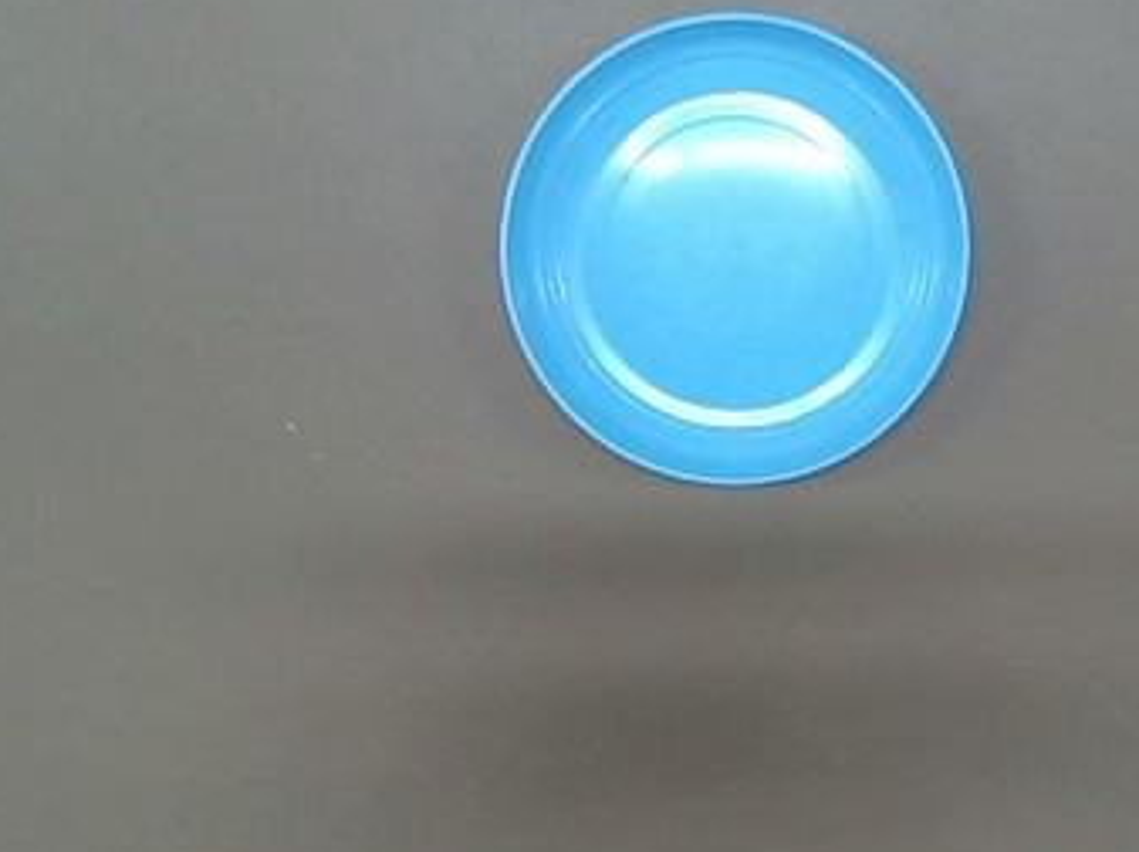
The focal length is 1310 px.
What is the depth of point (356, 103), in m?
0.567
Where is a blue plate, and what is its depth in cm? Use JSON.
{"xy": [731, 207], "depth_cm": 56.4}
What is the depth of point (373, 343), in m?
0.583
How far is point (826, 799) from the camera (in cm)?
61.1
